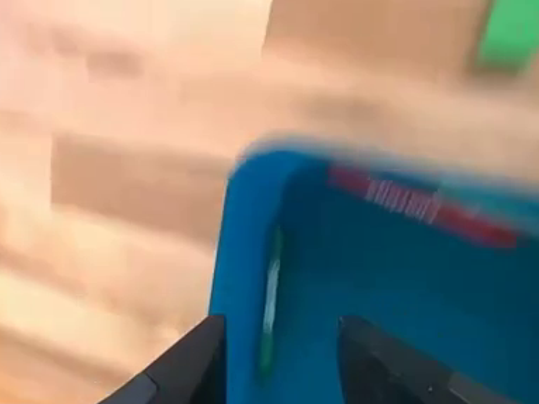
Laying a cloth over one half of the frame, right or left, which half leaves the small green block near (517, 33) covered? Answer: right
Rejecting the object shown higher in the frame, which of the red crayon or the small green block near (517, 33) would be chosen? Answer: the red crayon
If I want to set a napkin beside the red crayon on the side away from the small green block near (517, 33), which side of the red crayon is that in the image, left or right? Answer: left
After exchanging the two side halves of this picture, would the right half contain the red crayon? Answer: no
